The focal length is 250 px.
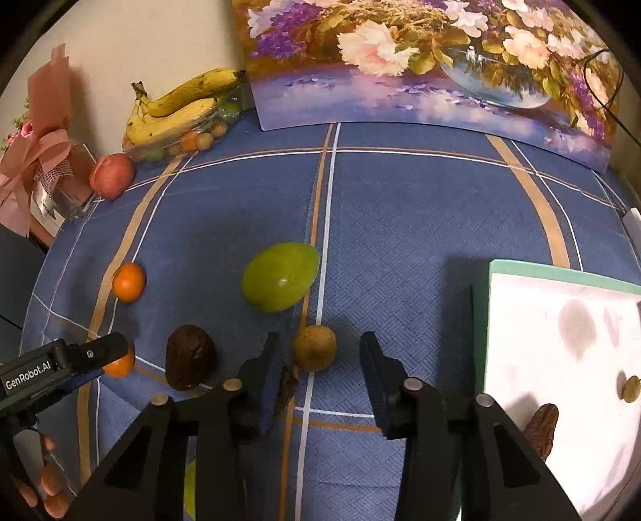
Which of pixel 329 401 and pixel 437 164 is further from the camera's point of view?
pixel 437 164

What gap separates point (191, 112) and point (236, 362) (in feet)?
1.00

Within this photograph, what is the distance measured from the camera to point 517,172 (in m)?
0.18

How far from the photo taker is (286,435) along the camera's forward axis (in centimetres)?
11.9

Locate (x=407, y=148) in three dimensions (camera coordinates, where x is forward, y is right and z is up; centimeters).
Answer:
(21.2, 8.8, 12.7)

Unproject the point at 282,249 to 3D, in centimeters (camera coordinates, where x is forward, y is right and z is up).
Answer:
(14.1, -2.2, 1.5)

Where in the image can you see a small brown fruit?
(315,347)

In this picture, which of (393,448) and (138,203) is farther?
(138,203)

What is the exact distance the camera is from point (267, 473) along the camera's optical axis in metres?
0.11

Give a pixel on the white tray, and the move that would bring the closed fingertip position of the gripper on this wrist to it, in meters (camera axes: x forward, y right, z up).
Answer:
(521, 321), offset (-0.008, 0.134, 0.006)

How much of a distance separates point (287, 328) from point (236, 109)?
322 millimetres

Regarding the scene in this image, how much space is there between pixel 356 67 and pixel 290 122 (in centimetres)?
10.8

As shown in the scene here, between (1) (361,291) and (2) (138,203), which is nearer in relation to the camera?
(1) (361,291)

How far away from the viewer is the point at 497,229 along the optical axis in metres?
0.15

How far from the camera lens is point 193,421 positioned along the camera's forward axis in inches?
2.42

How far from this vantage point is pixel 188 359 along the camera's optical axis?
12.4 cm

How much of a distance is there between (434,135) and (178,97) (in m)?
0.34

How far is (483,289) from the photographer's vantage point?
0.387 feet

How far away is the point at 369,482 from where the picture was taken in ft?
0.32
